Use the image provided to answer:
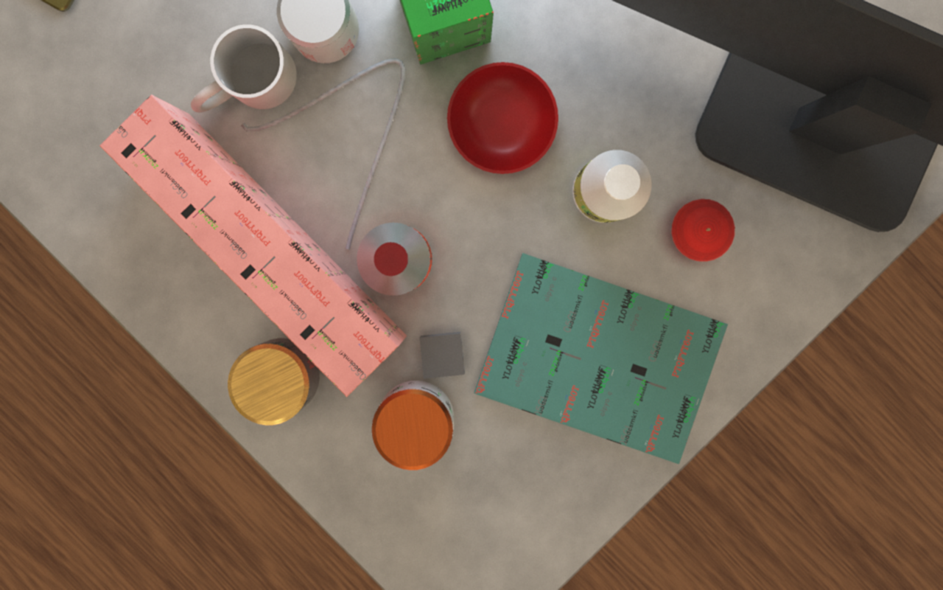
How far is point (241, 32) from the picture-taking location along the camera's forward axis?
146.3cm

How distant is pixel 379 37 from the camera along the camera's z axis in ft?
5.10

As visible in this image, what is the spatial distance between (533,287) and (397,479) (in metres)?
0.23

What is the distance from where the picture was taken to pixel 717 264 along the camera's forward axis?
1558mm

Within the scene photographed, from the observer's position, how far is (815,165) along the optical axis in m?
1.55

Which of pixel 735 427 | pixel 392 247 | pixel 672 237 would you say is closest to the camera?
pixel 392 247

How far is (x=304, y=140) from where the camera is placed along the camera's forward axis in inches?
61.24

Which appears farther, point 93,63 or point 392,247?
point 93,63

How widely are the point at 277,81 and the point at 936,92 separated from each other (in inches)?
22.59

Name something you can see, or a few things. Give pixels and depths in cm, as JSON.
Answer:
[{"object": "mug", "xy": [248, 70], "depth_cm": 155.0}]

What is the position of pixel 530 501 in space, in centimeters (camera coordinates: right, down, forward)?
(5.7, 20.2, 156.4)

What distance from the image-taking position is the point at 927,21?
61.14 inches

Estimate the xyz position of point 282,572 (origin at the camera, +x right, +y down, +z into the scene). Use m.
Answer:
(-0.276, 0.406, 2.344)

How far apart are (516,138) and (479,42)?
99 millimetres

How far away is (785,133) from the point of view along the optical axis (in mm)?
1546

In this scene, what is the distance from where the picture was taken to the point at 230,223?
1.37m

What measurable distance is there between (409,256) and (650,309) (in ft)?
0.85

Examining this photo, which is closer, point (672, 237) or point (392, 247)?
point (392, 247)
